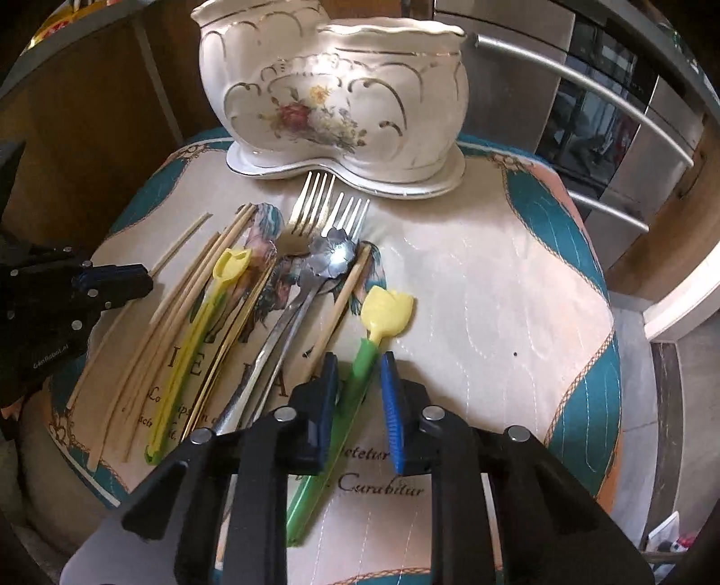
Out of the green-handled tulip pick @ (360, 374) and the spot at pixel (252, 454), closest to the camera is the spot at pixel (252, 454).
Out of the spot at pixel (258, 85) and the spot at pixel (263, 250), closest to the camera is the spot at pixel (258, 85).
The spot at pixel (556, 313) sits 13.3 centimetres from the camera.
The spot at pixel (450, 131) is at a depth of 12.9 centimetres.
